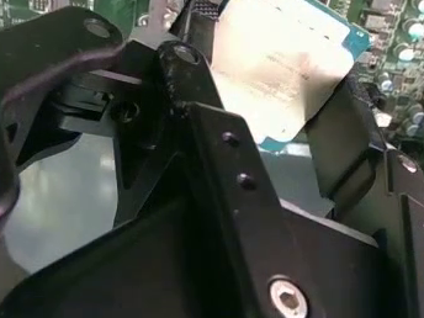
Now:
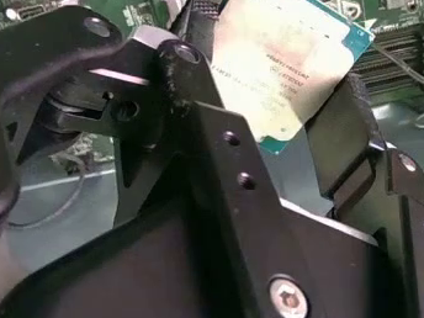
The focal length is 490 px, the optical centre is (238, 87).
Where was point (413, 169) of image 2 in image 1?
on the gripper
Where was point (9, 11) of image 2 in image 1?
out of view
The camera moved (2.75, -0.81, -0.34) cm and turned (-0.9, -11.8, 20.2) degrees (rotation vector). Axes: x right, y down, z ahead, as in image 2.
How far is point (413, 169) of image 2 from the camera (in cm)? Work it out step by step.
In image 1: it moves with the camera, so can't triangulate
Depth ≈ 12.4 cm
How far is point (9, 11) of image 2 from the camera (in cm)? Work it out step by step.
In image 1: out of view, so can't triangulate
Depth ≈ 24.5 cm
